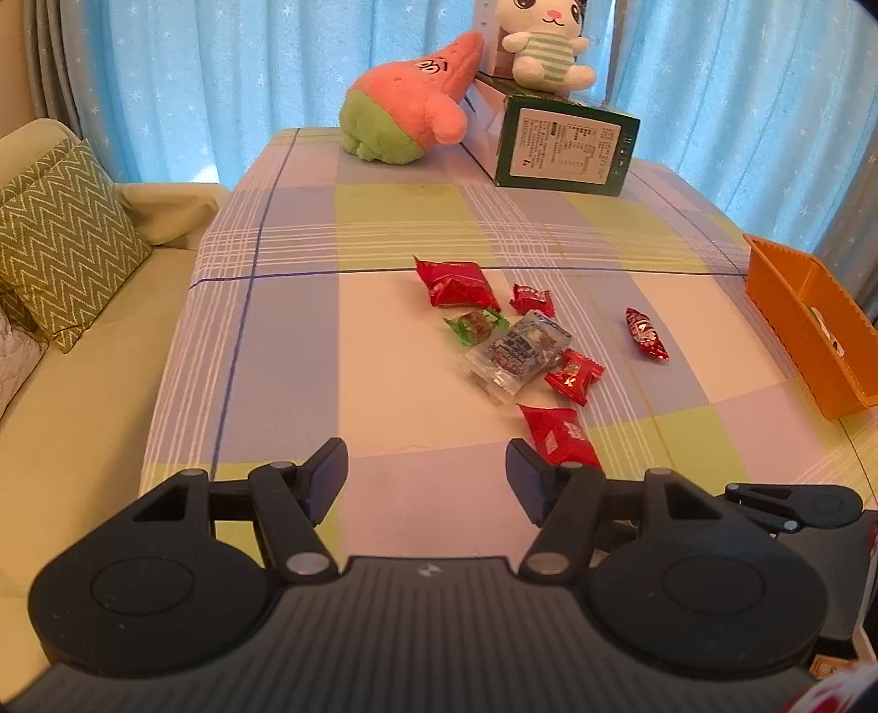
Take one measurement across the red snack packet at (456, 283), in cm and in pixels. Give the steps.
True span ~ 3.5 cm
Endpoints: (455, 306), (458, 262)
Span in pixels = sqrt((458 - 455)**2 + (306 - 262)**2) = 44 px
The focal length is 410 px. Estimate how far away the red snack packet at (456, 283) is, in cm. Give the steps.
Depth = focal length * true span / span in pixels = 410 * 3.5 / 44 = 32.6 cm
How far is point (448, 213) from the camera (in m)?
0.432
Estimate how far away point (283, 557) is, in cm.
6.1
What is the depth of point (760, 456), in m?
0.248
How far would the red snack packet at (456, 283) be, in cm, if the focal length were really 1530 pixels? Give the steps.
Depth = focal length * true span / span in pixels = 1530 * 3.5 / 44 = 121.7 cm
